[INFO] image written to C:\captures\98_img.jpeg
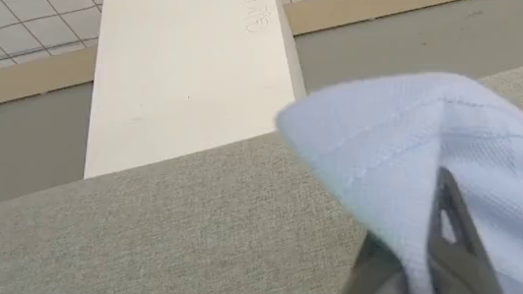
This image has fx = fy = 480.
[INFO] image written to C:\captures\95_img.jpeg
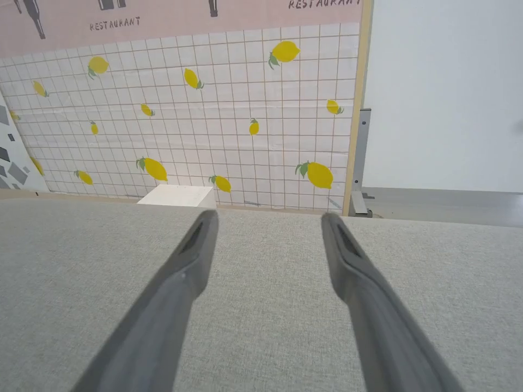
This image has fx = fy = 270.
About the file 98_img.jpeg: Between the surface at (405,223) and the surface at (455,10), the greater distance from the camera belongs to the surface at (455,10).
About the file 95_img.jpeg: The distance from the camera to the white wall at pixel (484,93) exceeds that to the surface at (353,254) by 718 millimetres.
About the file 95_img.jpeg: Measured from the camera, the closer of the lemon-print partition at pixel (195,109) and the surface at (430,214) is the lemon-print partition at pixel (195,109).
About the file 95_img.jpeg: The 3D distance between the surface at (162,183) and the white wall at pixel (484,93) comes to 1119 millimetres.
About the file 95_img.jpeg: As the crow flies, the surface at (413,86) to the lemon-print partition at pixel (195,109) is 693 millimetres.
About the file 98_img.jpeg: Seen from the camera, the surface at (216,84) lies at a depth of 580 millimetres.
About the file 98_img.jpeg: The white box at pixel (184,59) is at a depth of 616 millimetres.
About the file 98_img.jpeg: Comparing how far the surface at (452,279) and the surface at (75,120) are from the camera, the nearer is the surface at (452,279).
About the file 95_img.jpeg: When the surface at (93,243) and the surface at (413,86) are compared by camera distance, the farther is the surface at (413,86).
